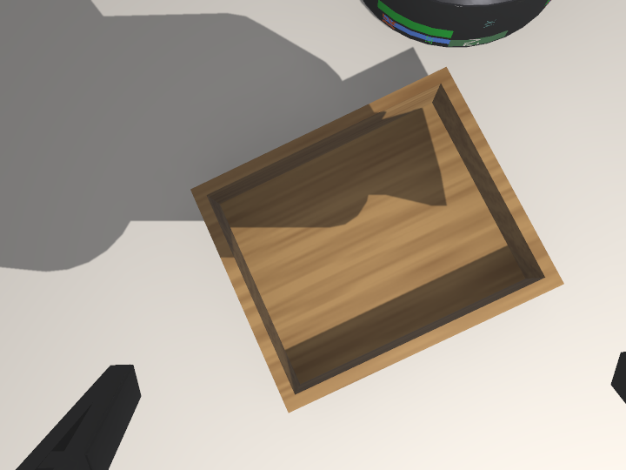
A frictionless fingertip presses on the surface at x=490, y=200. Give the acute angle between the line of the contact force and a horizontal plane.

0 degrees

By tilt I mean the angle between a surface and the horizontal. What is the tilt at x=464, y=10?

89 degrees

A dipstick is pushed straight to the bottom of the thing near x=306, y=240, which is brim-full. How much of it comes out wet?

0.017 m

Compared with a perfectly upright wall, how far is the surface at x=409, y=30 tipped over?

0 degrees

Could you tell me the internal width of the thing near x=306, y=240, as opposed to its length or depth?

0.073 m

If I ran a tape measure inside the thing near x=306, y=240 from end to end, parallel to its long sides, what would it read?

0.088 m

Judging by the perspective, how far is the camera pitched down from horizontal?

82 degrees

